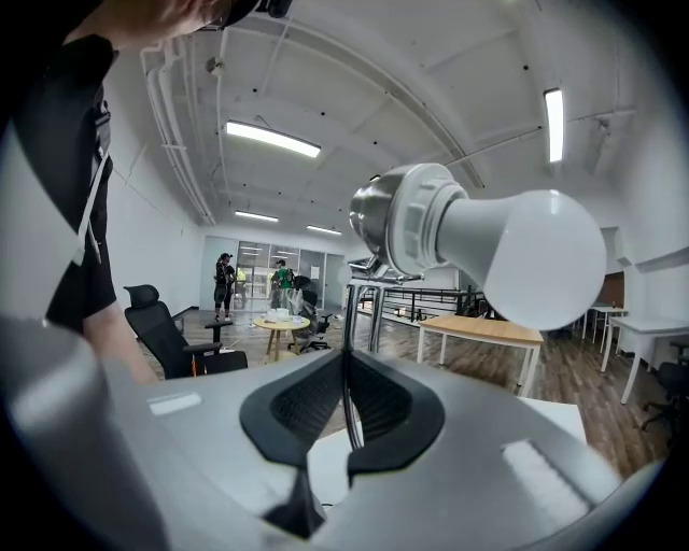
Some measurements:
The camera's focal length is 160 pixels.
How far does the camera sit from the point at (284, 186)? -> That's 3856 millimeters.
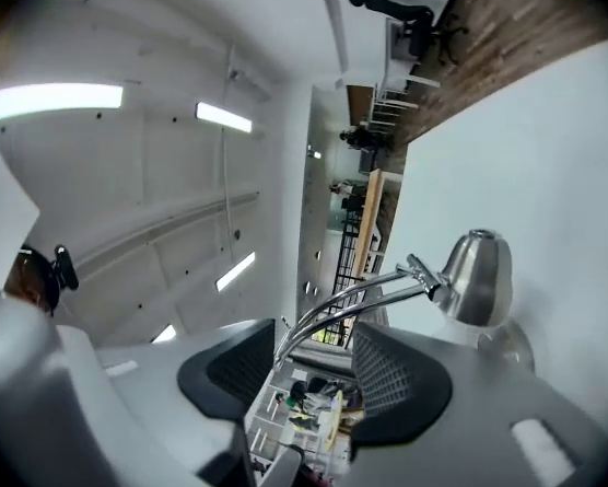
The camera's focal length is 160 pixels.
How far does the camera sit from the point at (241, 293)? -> That's 4740 millimeters.
